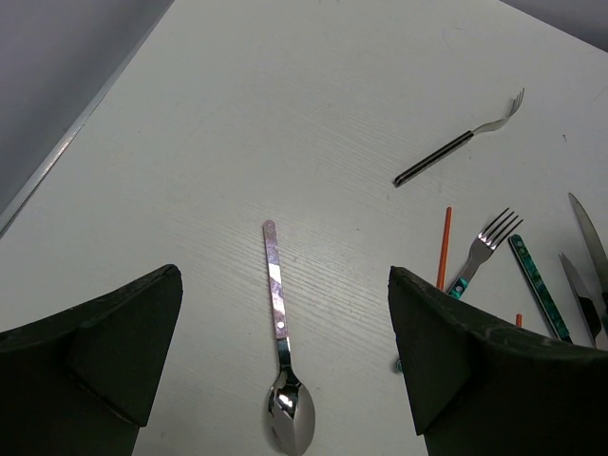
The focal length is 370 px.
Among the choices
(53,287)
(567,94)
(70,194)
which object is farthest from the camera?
(567,94)

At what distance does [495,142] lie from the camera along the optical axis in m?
0.445

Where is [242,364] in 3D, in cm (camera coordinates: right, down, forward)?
(-4.9, 12.1, 34.0)

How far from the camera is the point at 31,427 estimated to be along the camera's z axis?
69mm

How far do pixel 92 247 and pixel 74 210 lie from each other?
42 millimetres

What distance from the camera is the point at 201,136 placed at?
1.297 feet

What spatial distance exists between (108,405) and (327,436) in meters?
0.288

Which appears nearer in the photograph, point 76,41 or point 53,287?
point 53,287

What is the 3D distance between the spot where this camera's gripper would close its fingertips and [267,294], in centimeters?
21.7

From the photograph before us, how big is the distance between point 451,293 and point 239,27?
1.259 ft

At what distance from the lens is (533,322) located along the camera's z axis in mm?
391

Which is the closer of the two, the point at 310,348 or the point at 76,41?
the point at 310,348

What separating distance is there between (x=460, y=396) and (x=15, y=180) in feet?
1.416

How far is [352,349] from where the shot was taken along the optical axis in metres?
0.357

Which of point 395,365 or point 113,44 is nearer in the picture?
point 395,365

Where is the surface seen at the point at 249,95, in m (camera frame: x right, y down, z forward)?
(-0.053, -0.152, 0.416)

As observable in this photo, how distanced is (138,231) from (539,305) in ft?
1.389

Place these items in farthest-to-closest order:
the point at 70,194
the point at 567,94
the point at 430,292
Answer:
the point at 567,94 → the point at 70,194 → the point at 430,292

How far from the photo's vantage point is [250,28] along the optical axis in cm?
44.1

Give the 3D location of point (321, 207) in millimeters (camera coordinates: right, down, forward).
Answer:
(26, -25, 392)

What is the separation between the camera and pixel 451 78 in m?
0.463

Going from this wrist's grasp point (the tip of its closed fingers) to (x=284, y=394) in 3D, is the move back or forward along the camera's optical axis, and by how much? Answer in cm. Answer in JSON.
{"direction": "forward", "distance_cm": 16.7}

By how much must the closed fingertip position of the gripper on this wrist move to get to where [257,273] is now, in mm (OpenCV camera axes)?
(-33, 24, 215)

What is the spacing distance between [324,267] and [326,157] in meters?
0.122

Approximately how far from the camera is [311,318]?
14.15 inches

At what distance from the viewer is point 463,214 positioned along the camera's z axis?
413 mm

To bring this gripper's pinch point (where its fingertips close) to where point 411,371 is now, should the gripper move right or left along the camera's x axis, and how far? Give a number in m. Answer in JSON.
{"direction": "right", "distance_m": 0.042}
